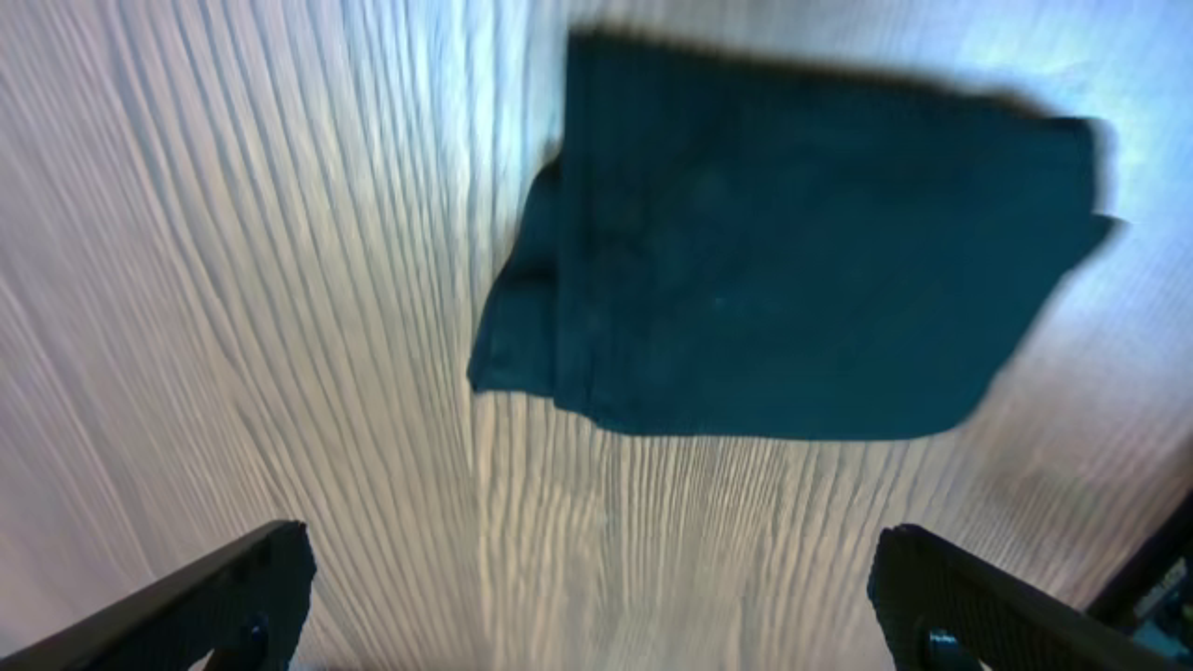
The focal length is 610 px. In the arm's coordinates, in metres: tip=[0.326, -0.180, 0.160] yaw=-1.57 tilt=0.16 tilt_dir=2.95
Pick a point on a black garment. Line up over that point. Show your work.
Black garment: at (806, 233)
Going straight down, the gripper lands at: (606, 217)
Error right in the image ~ 0.070 m
Error up in the image ~ -0.005 m
Image right, in the arm's axes = (cos(yaw), sin(yaw)) = (cos(-1.57), sin(-1.57)) = (0.001, -1.000)
Image up, in the arm's axes = (-sin(yaw), cos(yaw)) = (1.000, 0.001)
Move = error right * image right + error up * image up = 0.070 * (0.001, -1.000) + (-0.005) * (1.000, 0.001) = (-0.005, -0.070) m
Goal = tip + move = (0.326, -0.180) + (-0.005, -0.070) = (0.321, -0.250) m
Length of the move = sqrt((-0.005)**2 + (-0.070)**2) = 0.070 m
Lined up before moving (within 0.02 m)? 0.070 >= 0.02, so no
